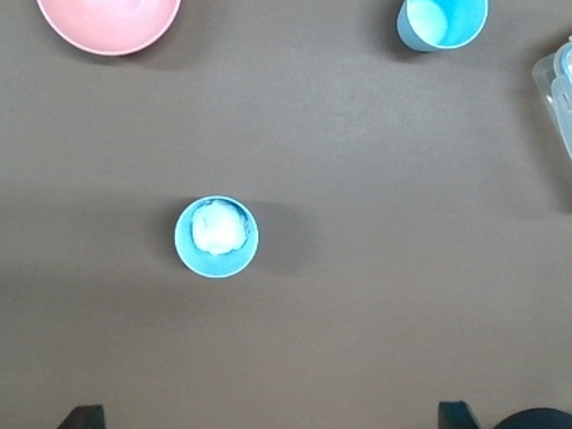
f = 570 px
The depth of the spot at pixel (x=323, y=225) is 61.2 cm.
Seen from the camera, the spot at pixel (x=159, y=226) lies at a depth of 60.5 cm.
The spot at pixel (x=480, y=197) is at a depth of 61.4 cm.
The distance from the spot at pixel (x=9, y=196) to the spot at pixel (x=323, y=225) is 32.8 cm.
